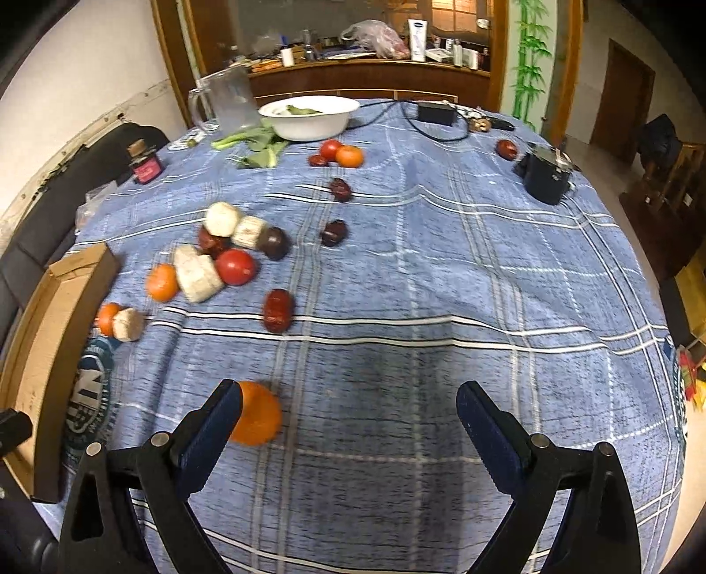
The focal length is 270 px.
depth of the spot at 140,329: 0.185 m
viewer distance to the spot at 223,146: 0.395 m
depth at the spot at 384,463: 0.128 m
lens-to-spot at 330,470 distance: 0.128 m
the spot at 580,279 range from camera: 0.181 m
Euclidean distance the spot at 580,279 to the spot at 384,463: 0.230 m
